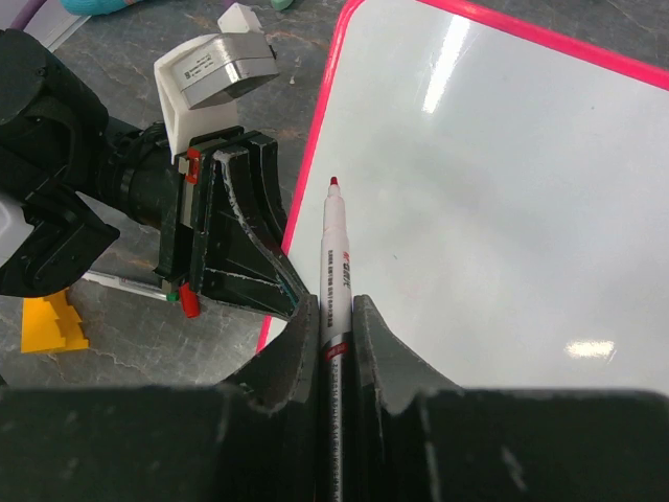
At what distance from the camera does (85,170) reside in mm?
271

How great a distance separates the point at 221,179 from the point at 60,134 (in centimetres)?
8.7

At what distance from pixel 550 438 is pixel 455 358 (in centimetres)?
22.8

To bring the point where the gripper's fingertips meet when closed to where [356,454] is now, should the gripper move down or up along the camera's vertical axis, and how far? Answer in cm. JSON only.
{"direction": "down", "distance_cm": 2.4}

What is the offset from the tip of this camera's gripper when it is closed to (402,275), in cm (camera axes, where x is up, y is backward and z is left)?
(0.4, -9.2, -3.5)

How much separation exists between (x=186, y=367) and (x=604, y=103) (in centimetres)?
35.0

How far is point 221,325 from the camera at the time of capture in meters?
0.390

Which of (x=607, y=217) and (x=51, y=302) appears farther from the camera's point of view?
(x=51, y=302)

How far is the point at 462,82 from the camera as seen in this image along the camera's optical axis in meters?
0.186

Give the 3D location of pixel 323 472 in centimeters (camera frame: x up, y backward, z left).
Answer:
(-4.5, -9.1, 0.2)

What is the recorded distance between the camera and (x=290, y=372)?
0.084 meters

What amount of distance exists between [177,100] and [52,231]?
120 mm

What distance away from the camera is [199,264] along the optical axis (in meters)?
0.275

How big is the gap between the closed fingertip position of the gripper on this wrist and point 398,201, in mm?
90

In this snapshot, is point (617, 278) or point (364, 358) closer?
point (364, 358)

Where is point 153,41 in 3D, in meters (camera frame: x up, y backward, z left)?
(0.219, -0.474, 0.189)

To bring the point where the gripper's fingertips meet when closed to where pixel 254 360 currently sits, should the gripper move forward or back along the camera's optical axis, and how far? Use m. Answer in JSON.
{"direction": "back", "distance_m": 0.057}

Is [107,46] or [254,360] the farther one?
[107,46]

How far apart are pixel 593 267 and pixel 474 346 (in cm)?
7.4

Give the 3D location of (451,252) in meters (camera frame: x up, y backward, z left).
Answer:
(-0.001, -0.222, -0.058)

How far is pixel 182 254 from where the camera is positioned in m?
0.273

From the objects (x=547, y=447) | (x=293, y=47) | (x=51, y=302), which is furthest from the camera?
(x=293, y=47)

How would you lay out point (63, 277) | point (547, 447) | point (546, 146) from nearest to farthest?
point (547, 447)
point (546, 146)
point (63, 277)

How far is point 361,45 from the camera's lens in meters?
0.198

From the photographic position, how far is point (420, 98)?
0.645 ft

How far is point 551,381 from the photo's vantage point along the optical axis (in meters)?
0.228

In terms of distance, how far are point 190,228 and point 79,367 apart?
22.2cm
